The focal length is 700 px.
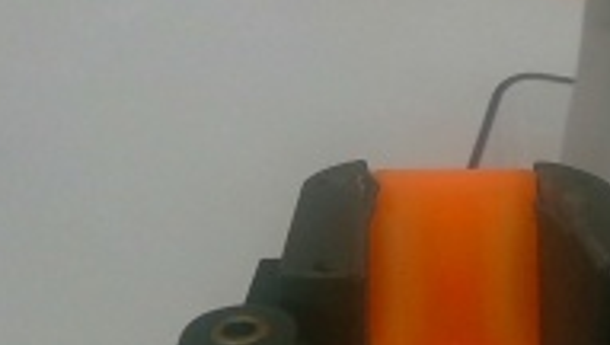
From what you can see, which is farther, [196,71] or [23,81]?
[23,81]

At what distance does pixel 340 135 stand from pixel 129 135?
0.093 m

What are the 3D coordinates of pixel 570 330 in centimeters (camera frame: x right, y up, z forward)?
(3.3, -2.0, 8.2)

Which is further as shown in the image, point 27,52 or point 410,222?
point 27,52

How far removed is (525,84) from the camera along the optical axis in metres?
0.272

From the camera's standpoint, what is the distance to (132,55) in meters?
0.338

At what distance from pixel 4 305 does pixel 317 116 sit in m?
0.139

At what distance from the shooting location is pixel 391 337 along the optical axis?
9.4 centimetres

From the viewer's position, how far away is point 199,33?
33.6cm

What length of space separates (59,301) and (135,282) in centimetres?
3.0

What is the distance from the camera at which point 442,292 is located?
94 millimetres

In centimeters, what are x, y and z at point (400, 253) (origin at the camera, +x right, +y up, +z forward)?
(1.4, -1.1, 9.6)

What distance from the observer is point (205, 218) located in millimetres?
273

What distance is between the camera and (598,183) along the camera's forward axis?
9.4 cm

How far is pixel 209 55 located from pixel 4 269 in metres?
0.124

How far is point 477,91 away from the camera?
0.276 m

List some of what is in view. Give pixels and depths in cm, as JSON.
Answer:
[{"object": "white pen", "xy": [602, 49], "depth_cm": 12.3}, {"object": "orange marker", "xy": [451, 308], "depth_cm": 9.4}]

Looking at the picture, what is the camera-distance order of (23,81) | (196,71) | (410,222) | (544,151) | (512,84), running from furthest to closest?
1. (23,81)
2. (196,71)
3. (512,84)
4. (544,151)
5. (410,222)
